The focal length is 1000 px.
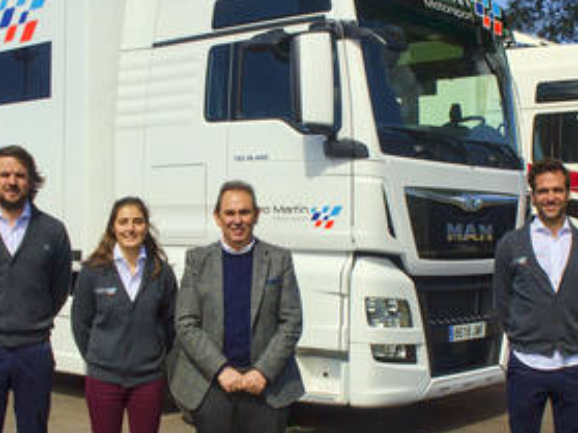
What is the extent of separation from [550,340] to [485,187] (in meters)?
2.80

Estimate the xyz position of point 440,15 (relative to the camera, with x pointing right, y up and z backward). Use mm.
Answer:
(1120, 1489, -7388)

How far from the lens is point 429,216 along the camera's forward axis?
6.72m

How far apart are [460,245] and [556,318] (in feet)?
8.04

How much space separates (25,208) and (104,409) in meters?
0.98

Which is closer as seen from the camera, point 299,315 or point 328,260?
point 299,315

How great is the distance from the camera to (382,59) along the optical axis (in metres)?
6.74

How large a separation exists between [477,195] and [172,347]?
3.18 metres

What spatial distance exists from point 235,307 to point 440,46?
353cm

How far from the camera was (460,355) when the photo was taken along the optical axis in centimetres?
698

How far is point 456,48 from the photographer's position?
295 inches

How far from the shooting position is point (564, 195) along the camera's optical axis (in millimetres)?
4618

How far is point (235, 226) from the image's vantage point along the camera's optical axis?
4494 mm

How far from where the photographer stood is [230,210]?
14.7ft

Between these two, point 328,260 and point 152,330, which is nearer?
point 152,330

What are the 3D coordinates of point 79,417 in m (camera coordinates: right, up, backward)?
(-1.62, -1.55, -7.79)

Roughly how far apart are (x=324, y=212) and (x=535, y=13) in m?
12.6

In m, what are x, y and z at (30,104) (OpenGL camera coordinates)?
(-2.04, 0.88, -7.85)

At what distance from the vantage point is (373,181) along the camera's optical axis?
640 centimetres

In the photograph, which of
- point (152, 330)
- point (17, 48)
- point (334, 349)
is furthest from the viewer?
point (17, 48)

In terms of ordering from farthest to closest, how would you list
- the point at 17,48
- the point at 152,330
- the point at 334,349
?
the point at 17,48
the point at 334,349
the point at 152,330

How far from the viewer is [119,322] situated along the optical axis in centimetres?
450
